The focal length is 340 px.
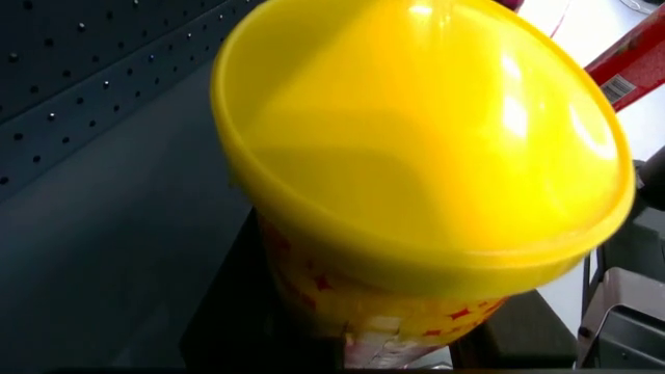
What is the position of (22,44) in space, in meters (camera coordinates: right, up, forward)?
(-0.192, 0.093, 0.214)

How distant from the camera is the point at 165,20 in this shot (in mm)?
305

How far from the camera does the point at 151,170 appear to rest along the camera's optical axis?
280mm

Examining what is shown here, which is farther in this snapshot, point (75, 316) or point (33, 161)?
point (33, 161)

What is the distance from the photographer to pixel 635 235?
1.311 feet

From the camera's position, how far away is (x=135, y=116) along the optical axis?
1.019 feet

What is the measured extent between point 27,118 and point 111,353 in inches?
6.69

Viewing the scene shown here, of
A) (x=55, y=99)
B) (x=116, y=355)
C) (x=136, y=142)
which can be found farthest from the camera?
(x=136, y=142)

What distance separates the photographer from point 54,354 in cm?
20.2

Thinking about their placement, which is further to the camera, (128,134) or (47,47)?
(128,134)

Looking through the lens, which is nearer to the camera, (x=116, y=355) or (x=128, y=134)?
(x=116, y=355)

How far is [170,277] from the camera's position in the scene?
0.777ft

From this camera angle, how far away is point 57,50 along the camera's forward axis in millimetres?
233

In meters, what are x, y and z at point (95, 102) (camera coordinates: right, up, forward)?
(-0.188, 0.073, 0.274)

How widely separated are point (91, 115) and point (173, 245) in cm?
13.0

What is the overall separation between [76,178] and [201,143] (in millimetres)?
97

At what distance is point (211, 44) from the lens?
1.225 ft

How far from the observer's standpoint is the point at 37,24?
0.216m

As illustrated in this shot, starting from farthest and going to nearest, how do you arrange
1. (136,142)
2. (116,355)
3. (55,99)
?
(136,142)
(55,99)
(116,355)

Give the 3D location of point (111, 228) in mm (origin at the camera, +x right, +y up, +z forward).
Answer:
(-160, -26, 250)

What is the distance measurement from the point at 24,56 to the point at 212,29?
186 millimetres

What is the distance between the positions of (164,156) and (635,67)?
1.500 feet

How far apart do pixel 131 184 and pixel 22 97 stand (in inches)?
3.38
